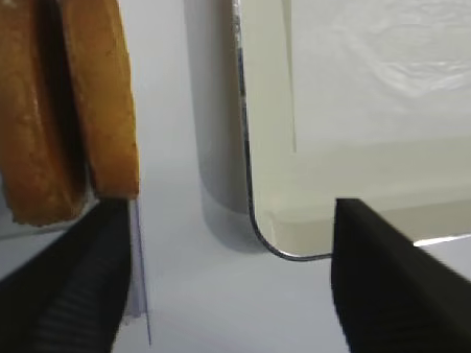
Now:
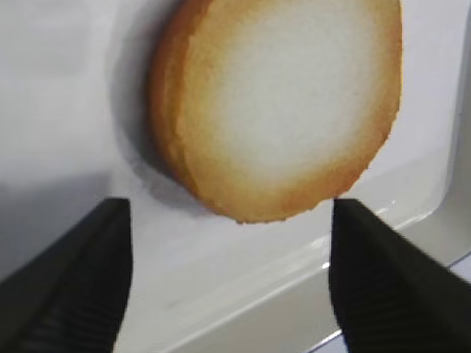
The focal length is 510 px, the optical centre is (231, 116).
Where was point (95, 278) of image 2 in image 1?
on the gripper
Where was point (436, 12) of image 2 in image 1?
out of view
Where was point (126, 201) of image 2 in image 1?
on the gripper
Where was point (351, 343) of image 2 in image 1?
on the gripper
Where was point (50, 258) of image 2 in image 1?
on the gripper
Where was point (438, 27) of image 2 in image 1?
out of view
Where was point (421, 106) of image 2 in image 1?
out of view
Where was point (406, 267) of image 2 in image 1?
on the gripper
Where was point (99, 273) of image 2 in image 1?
on the gripper
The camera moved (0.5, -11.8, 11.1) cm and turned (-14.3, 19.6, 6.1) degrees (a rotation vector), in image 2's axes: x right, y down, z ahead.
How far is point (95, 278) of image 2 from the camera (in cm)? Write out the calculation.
Same point in image 1: it moves with the camera, so can't triangulate
Depth by eye ≈ 9.2 cm
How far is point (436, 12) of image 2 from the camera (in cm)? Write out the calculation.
Same point in image 1: out of view, so can't triangulate
Depth by eye ≈ 21.1 cm
